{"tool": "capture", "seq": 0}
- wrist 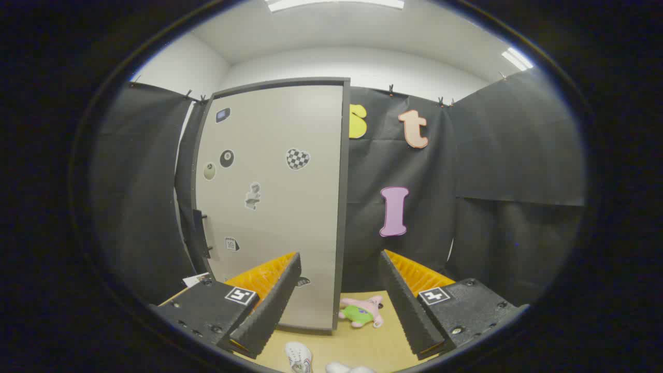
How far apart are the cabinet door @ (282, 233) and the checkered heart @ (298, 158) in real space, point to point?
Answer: 18.8 cm
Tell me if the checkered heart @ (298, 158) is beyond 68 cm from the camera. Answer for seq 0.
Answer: no
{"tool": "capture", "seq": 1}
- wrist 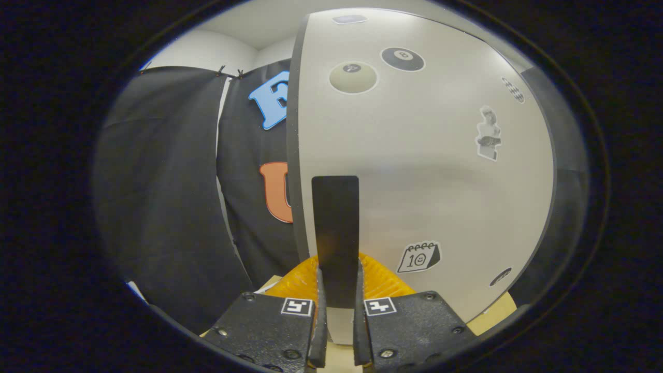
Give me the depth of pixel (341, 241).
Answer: 11.0 cm
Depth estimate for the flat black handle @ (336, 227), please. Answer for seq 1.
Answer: 11.0 cm
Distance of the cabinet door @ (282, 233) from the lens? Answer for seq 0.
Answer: 34.0 cm
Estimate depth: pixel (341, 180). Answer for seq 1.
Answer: 10.8 cm
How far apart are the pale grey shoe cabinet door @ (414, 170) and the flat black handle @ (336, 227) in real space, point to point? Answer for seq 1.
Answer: 9.6 cm
